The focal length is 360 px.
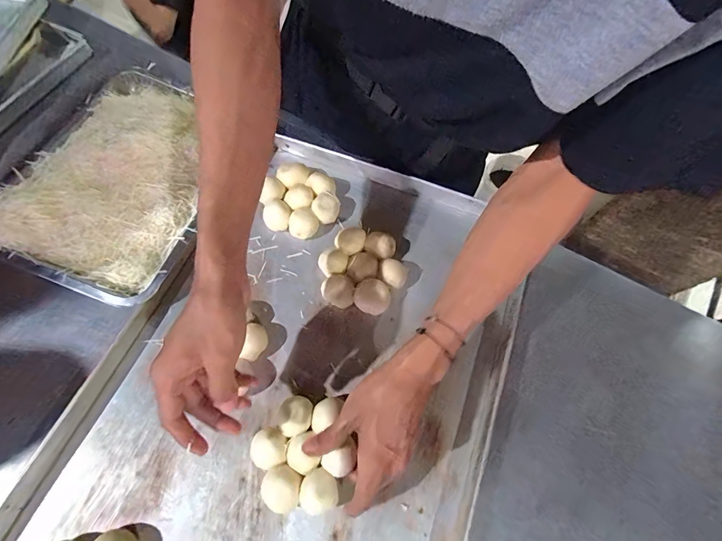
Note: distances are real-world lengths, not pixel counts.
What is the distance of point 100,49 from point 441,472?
0.894 m

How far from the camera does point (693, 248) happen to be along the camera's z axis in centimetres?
99.0

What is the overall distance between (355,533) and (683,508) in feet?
1.233

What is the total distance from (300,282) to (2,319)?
1.222ft

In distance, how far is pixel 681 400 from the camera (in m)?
0.462

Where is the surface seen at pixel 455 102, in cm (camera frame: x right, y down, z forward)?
(8.6, -15.4, 32.9)

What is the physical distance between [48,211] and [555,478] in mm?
695

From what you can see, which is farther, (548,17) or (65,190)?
(65,190)

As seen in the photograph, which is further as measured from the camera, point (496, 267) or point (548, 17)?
point (496, 267)

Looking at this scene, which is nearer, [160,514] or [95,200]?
[160,514]

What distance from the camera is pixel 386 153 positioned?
1.650ft

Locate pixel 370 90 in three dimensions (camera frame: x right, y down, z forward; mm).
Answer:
(11, -209, 415)

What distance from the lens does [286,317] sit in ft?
1.552

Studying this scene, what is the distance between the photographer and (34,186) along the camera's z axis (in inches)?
18.11

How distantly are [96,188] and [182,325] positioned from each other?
0.303m

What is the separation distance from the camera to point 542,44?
0.817 ft

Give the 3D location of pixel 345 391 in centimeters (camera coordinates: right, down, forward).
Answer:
(-1.8, 14.7, 43.5)

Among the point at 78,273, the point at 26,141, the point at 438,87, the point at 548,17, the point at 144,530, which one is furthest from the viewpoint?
the point at 26,141

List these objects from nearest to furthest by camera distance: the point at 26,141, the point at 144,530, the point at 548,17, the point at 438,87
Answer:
the point at 548,17
the point at 438,87
the point at 144,530
the point at 26,141

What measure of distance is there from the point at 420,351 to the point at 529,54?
25.4cm

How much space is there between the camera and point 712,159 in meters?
0.316

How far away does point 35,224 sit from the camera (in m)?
0.437

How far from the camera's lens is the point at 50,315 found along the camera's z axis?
455 mm
